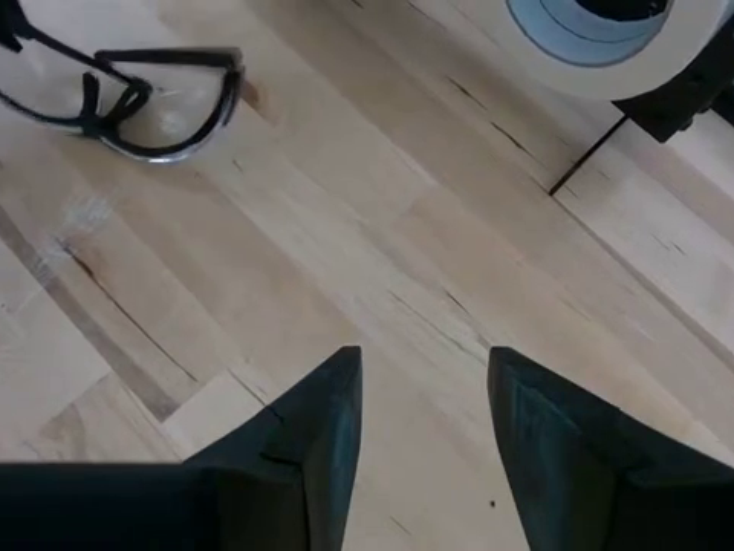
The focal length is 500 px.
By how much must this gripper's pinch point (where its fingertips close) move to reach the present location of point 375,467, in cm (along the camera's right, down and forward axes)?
(-1.0, 6.1, 9.8)

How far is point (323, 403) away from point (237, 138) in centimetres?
21.3

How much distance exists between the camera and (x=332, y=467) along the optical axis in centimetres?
7.0

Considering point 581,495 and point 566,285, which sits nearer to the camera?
point 581,495

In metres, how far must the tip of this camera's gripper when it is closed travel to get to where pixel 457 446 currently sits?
0.122

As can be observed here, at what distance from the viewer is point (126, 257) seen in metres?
0.227

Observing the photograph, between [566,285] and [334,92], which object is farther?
[334,92]

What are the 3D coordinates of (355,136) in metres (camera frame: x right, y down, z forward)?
(-0.006, -0.075, 0.267)

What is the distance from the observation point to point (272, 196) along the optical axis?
9.76 inches

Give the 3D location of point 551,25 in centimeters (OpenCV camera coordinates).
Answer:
(9.1, -12.4, 24.1)

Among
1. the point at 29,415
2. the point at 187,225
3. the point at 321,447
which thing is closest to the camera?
the point at 321,447

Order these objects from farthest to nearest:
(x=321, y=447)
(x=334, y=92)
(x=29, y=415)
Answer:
(x=334, y=92) → (x=29, y=415) → (x=321, y=447)

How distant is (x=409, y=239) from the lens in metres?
0.249

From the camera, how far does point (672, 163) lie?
0.290 meters

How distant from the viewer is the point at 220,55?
27.5 centimetres

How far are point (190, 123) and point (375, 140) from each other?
0.097m

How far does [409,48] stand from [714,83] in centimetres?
16.2

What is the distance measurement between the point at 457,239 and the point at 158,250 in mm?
145

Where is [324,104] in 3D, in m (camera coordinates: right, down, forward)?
(-0.023, -0.094, 0.273)

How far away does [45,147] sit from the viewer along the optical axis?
0.242 m

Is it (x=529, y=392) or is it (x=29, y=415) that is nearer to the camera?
(x=529, y=392)

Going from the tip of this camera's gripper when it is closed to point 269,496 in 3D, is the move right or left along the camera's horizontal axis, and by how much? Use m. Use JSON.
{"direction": "left", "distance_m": 0.022}

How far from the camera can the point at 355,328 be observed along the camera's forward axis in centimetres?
22.8

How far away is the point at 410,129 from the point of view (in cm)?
27.4

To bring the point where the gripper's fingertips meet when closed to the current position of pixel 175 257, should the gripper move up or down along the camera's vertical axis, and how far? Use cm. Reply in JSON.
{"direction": "up", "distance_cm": 2.7}

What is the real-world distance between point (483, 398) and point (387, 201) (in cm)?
10.8

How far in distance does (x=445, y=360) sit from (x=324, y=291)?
6.5cm
